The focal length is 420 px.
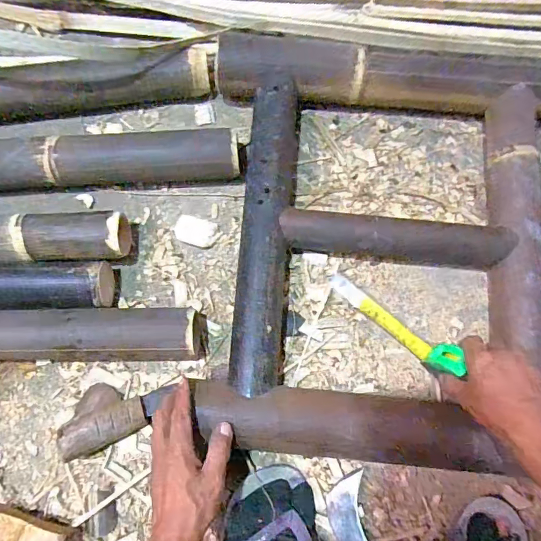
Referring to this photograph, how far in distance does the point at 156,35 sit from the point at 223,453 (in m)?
0.662

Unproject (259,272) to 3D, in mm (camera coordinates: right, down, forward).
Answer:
(-14, 5, 544)

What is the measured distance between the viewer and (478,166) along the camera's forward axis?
0.669 metres

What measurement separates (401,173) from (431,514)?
480 millimetres

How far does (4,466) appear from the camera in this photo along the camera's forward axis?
53.1 cm

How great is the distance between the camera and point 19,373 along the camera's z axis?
57.2 centimetres

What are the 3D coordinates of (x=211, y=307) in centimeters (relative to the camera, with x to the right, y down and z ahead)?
(-8.5, 5.4, 60.5)

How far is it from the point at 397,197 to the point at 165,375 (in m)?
0.429

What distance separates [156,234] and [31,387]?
0.912 feet

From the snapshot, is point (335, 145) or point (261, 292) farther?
point (335, 145)

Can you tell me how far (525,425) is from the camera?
0.392 meters

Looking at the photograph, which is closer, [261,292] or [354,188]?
[261,292]

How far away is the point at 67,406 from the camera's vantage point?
1.837 ft

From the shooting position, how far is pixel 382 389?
1.882 feet

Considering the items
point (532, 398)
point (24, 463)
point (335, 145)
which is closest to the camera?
point (532, 398)

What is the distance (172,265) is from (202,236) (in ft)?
0.199

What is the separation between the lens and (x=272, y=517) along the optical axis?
488 mm

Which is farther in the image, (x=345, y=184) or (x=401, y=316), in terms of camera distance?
(x=345, y=184)

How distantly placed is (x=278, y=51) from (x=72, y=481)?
0.638m

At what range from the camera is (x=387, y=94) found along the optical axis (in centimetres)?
63.6

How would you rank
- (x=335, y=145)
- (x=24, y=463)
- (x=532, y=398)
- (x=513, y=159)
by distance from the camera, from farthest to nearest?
1. (x=335, y=145)
2. (x=513, y=159)
3. (x=24, y=463)
4. (x=532, y=398)

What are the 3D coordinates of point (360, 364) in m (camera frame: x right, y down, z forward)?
(0.125, 0.132, 0.584)

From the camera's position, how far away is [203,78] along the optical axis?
0.654 metres
